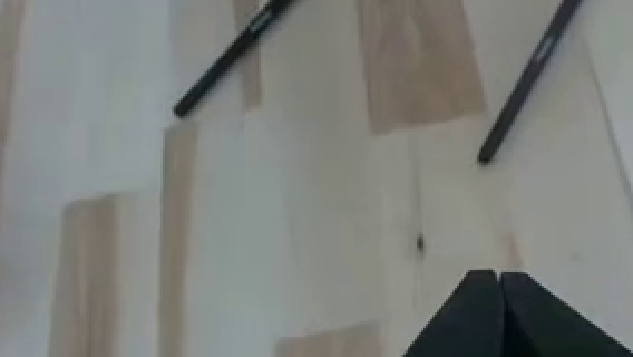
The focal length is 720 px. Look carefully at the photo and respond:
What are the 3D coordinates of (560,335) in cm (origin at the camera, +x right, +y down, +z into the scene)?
(2.8, 1.8, 7.9)

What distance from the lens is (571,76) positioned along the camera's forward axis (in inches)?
10.57

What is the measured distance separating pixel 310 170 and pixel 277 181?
0.014 meters

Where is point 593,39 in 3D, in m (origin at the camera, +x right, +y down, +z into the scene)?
(0.110, -0.055, 0.273)

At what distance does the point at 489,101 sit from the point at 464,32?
3.6cm

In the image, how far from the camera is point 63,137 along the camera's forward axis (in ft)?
1.087

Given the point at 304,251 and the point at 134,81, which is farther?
the point at 134,81

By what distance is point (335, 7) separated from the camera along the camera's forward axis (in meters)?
0.320

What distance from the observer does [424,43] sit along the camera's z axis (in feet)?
0.974

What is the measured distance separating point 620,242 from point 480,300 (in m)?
0.166

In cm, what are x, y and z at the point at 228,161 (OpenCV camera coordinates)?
(-3.4, -0.7, 29.9)

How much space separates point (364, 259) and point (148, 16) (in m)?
0.166

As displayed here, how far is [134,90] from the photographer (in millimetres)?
332

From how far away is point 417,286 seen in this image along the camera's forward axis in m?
0.251

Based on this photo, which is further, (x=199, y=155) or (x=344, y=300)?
(x=199, y=155)

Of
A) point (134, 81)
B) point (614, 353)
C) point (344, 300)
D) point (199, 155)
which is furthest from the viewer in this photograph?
point (134, 81)

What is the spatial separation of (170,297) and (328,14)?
0.446 feet

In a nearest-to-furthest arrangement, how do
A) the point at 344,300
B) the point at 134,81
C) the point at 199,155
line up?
the point at 344,300, the point at 199,155, the point at 134,81

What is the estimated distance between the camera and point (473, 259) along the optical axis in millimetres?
249

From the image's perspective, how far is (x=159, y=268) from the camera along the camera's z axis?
0.938 ft

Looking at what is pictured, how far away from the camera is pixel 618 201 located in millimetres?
241

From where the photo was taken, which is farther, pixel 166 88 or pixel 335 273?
pixel 166 88
